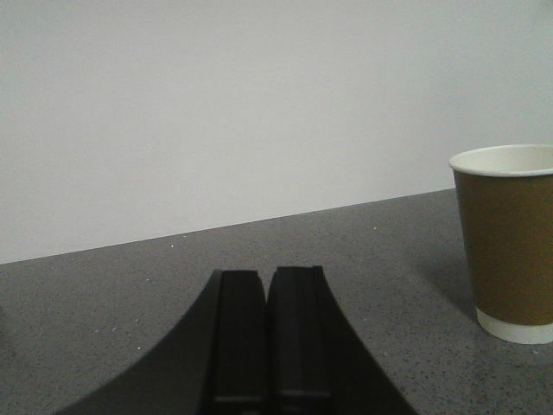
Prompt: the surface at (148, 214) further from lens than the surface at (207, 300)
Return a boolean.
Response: true

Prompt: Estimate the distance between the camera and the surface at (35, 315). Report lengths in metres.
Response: Its depth is about 0.474 m.

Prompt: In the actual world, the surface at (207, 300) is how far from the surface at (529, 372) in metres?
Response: 0.283 m

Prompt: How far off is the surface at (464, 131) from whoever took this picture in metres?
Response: 0.689 m.

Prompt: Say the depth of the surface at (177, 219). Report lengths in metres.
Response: I'd say 0.681 m.

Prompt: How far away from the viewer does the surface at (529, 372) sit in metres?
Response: Looks like 0.286 m.

